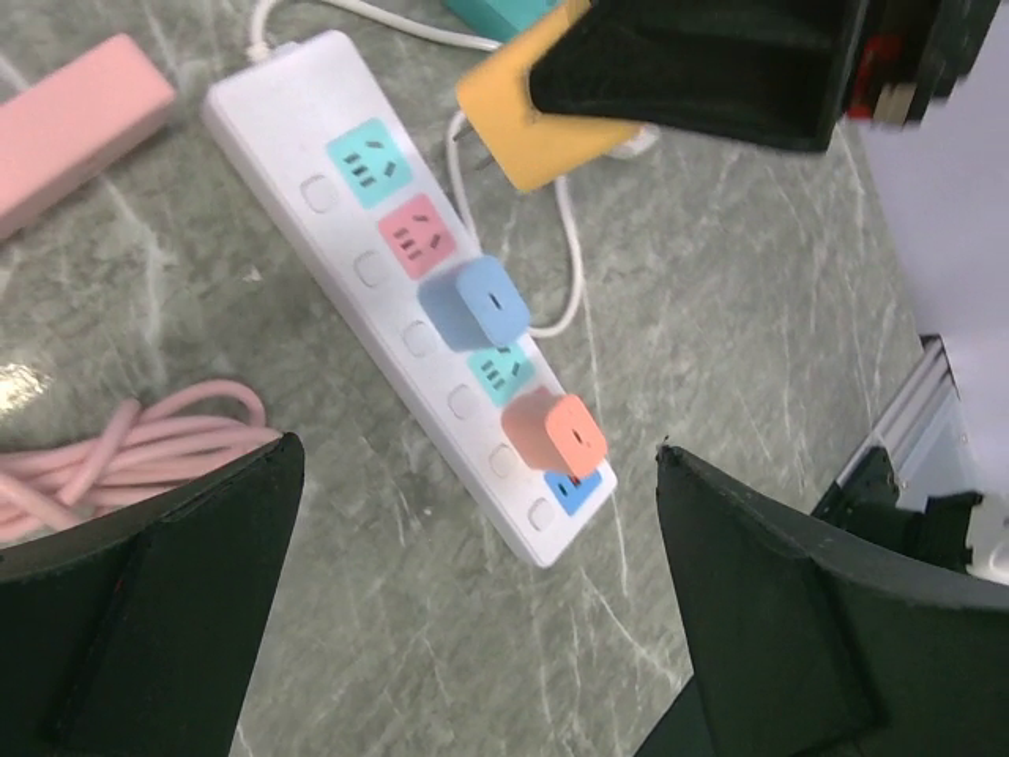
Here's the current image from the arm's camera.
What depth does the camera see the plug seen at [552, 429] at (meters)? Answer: 0.312 m
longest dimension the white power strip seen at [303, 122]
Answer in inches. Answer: 11.7 in
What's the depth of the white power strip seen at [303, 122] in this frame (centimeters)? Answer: 28.4 cm
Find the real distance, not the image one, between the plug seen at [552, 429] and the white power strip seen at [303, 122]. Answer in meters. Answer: 0.188 m
